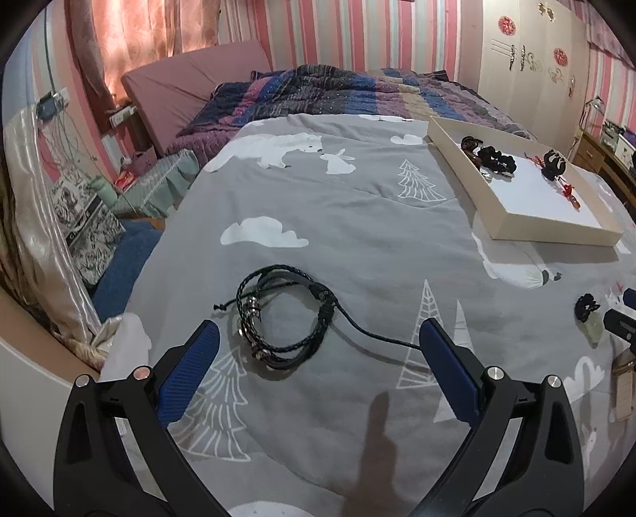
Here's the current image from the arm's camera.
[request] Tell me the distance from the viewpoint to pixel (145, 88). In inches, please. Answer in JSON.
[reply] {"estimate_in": 33.2}
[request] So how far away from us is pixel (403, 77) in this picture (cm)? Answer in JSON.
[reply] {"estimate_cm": 171.8}
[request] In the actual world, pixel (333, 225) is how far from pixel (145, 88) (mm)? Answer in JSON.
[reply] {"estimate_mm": 1422}
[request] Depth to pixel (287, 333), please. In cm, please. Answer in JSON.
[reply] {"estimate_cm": 14.9}
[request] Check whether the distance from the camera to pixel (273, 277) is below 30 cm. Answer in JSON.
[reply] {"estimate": true}
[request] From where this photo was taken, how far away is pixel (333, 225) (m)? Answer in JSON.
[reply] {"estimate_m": 0.210}
